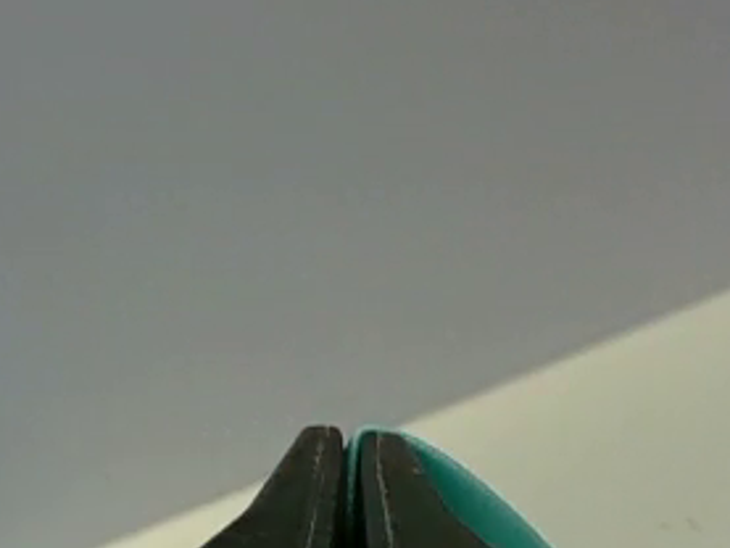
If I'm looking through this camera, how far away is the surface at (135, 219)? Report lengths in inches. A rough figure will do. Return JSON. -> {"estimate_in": 25}
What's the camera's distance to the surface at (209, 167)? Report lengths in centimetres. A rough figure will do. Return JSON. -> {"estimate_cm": 62}
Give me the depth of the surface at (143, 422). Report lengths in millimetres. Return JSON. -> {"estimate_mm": 743}
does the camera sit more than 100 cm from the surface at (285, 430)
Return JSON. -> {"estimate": false}
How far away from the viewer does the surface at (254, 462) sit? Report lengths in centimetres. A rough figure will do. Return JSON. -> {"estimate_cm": 79}
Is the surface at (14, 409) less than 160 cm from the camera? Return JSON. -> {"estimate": true}
